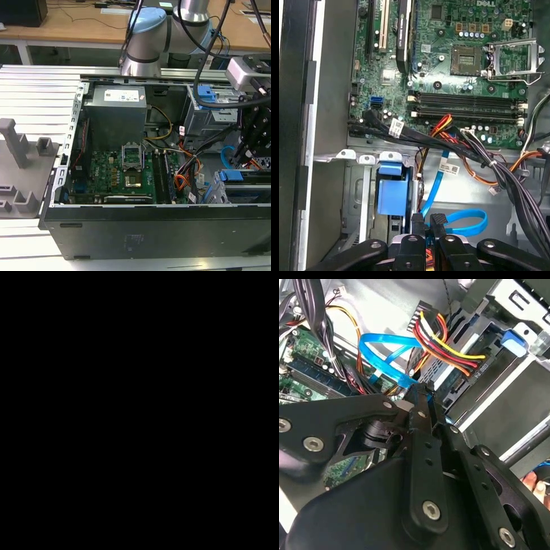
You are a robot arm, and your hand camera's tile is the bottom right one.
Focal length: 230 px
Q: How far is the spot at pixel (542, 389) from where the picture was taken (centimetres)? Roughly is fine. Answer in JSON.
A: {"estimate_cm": 20}
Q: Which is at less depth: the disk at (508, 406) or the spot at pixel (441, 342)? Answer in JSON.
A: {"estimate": "spot at pixel (441, 342)"}
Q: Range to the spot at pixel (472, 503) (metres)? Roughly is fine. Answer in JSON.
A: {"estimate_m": 0.08}
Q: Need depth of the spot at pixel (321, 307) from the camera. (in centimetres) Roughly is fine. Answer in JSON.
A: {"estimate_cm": 17}
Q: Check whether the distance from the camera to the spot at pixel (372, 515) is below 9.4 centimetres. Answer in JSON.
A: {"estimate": true}
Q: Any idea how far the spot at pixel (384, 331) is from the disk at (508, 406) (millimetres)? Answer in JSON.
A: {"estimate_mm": 178}
